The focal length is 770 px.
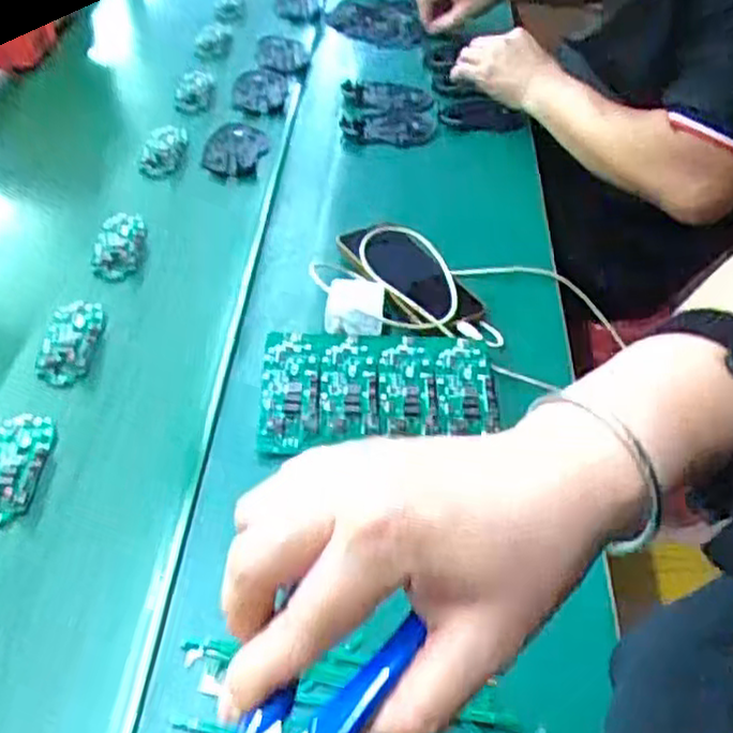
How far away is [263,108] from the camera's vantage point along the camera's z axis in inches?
35.86

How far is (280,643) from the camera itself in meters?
0.229

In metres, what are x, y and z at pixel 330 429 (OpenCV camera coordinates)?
(-0.028, 0.049, 0.600)

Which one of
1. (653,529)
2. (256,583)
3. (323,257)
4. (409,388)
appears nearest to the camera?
(256,583)

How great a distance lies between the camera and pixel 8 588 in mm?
518

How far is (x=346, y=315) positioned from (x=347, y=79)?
0.408 meters

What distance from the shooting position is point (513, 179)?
101.0cm

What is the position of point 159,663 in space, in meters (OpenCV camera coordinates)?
(-0.129, 0.185, 0.481)

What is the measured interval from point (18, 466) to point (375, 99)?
0.607m

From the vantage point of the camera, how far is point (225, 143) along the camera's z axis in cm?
87.1

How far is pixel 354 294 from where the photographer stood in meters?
0.677

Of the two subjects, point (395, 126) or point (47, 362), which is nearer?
point (47, 362)

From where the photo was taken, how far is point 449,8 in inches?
40.10

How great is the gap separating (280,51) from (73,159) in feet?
1.053

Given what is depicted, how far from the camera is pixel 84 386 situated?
640 mm

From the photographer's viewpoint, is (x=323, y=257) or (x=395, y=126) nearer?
(x=323, y=257)

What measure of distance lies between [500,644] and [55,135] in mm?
747

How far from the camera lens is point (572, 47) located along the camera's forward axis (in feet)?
3.016

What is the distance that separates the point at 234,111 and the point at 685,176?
0.504 metres

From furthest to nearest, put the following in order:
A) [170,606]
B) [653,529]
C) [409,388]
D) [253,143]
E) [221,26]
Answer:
1. [221,26]
2. [253,143]
3. [409,388]
4. [170,606]
5. [653,529]

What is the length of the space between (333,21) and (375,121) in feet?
0.736

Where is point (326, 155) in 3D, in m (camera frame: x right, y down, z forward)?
(-0.045, -0.235, 0.860)

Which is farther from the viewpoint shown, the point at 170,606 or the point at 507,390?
the point at 507,390
